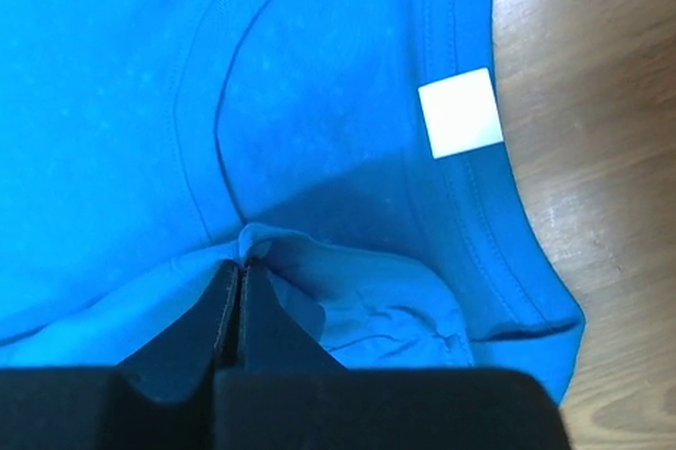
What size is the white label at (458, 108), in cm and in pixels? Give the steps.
Physical size ≈ 2.6 cm
Opposite edges: (451, 77), (469, 149)
Apparent size = √((469 - 451)² + (149 - 77)²) = 74 px
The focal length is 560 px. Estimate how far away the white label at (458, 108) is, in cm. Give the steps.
Depth = focal length × physical size / apparent size = 560 × 2.6 / 74 = 19.7 cm
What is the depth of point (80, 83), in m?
0.239
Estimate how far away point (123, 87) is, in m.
0.234
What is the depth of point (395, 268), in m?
0.204
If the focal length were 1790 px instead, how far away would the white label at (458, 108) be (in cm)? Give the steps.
Depth = focal length × physical size / apparent size = 1790 × 2.6 / 74 = 62.9 cm
